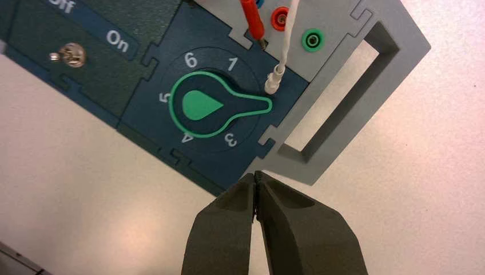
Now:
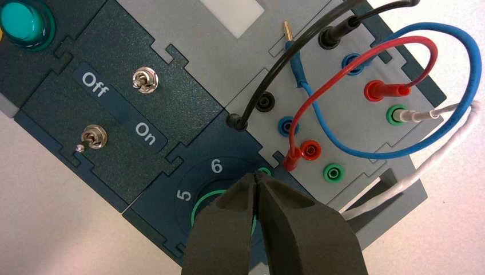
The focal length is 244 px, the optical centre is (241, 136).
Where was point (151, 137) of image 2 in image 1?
[124, 44]
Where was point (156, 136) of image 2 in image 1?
[127, 41]
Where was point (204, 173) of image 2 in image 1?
[180, 70]
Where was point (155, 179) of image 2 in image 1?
[136, 87]
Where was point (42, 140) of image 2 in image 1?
[32, 70]
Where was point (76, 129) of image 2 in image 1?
[57, 51]
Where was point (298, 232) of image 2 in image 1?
on the gripper
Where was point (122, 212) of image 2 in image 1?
[116, 128]
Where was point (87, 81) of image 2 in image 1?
[53, 0]
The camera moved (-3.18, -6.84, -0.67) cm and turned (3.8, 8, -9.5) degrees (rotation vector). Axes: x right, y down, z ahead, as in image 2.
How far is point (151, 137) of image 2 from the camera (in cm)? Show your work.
In image 1: (124, 44)
Lens distortion: small
Without the rotation = (124, 44) rotated by (-3.8, -8, 9.5) degrees = (100, 34)
Disparity in y = 34 − 137 = -103 px
Pixels from centre = 34 − 136 = -102 px
Depth = (focal length × move down − pixels from centre × move ahead) ÷ disparity = (244 × (-6.84) − (-102) × (-0.67)) ÷ (-103) = (-1668.96 − 68.34) ÷ (-103) = -1737.3 ÷ (-103) = 16.9 cm
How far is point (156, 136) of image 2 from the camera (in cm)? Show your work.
In image 1: (127, 41)
Lens distortion: small
Without the rotation = (127, 41) rotated by (-3.8, -8, 9.5) degrees = (104, 32)
Disparity in y = 32 − 136 = -104 px
Pixels from centre = 32 − 136 = -104 px
Depth = (focal length × move down − pixels from centre × move ahead) ÷ disparity = (244 × (-6.84) − (-104) × (-0.67)) ÷ (-104) = (-1668.96 − 69.68) ÷ (-104) = -1738.64 ÷ (-104) = 16.7 cm
